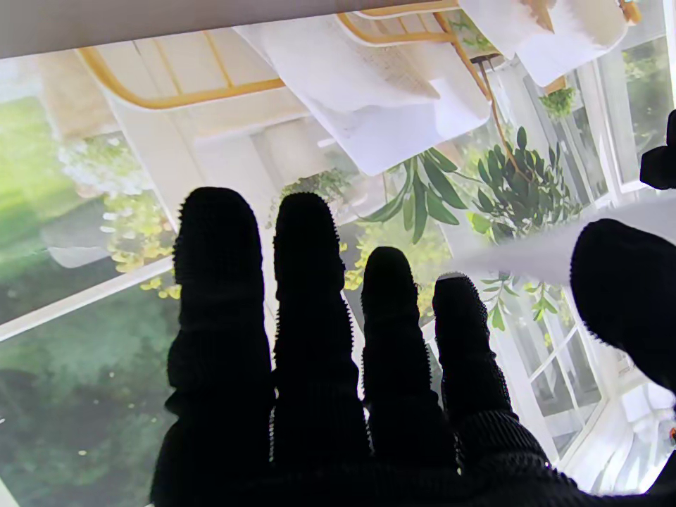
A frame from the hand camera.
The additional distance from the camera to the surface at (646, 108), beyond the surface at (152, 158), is four hundred fifty-three millimetres.
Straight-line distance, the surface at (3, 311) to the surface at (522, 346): six hundred thirty-two millimetres.
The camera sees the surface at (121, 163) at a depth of three hundred ninety-five millimetres.
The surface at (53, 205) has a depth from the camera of three hundred seventy-two millimetres.
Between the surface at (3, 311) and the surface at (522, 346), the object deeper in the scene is the surface at (522, 346).
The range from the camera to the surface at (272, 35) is four hundred seventy-two millimetres.
